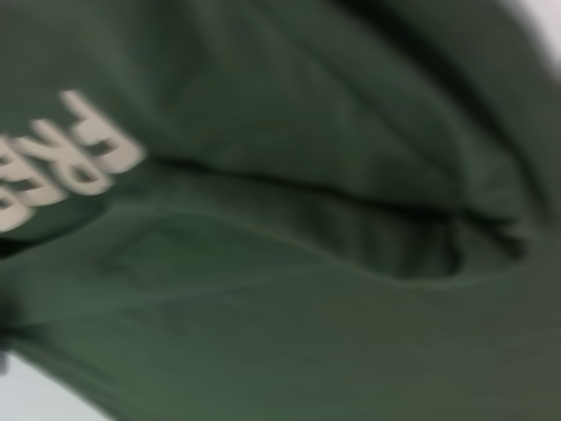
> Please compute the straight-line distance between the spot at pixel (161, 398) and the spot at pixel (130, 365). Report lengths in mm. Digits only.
47
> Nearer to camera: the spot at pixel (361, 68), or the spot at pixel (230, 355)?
spot at pixel (361, 68)
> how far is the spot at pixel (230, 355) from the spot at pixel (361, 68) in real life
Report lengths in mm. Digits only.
275
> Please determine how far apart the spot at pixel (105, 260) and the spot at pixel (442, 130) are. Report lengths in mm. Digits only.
253
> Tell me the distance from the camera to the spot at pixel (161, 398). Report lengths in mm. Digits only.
555
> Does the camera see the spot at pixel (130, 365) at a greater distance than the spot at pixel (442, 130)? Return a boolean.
true
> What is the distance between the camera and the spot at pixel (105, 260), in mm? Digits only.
416
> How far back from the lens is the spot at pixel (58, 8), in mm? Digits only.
266
